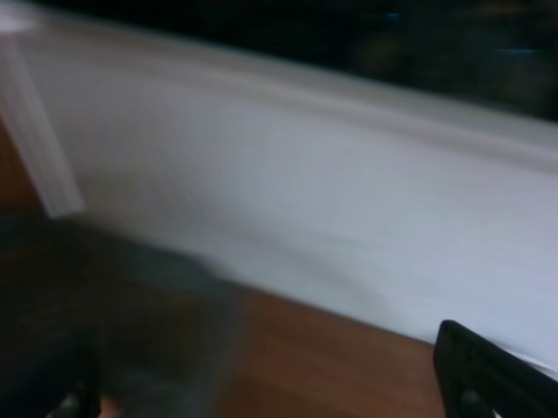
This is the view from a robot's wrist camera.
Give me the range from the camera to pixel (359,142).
Around 0.441 m
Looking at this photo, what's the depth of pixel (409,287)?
Around 0.572 m
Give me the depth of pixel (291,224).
Around 0.568 m
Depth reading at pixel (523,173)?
Around 0.402 m
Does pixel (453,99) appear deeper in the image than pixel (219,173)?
No
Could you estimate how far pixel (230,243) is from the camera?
Around 0.644 m
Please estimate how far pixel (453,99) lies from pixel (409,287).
Around 0.291 m
